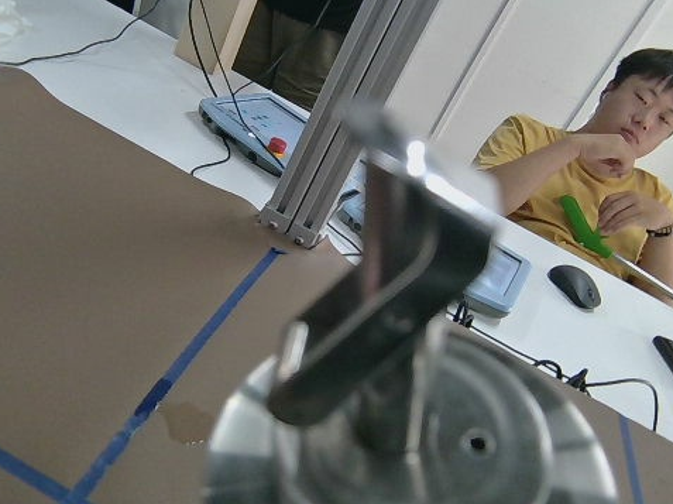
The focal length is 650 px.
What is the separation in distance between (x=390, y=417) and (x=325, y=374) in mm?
23

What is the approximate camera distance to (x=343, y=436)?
17.2 cm

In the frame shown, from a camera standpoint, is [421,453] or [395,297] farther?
[421,453]

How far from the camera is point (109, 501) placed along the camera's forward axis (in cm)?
37.4

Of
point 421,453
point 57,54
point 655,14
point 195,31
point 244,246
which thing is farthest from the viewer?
point 655,14

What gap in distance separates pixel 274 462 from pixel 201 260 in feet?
1.45

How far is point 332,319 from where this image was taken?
0.16 m

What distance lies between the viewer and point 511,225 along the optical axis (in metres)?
1.33

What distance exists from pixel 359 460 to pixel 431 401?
25 millimetres

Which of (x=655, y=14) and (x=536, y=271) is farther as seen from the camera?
(x=655, y=14)

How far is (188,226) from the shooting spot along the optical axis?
2.085 feet

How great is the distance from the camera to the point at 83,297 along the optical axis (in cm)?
49.5

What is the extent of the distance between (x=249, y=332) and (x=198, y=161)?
0.50 meters

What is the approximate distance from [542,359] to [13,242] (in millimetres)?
708

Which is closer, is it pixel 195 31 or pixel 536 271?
pixel 536 271

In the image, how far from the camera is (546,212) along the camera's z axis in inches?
57.51

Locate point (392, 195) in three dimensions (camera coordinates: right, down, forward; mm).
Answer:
(12, -12, 143)

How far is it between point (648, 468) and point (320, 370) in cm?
61.0

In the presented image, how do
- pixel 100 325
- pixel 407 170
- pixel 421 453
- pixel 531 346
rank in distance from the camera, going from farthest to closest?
pixel 531 346 > pixel 100 325 > pixel 421 453 > pixel 407 170

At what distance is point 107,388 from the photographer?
437mm

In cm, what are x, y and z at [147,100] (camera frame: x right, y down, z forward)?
(-31.7, -25.3, 107.9)

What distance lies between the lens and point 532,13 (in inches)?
89.69

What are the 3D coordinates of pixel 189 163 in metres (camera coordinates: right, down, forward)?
(-0.220, -0.133, 0.969)
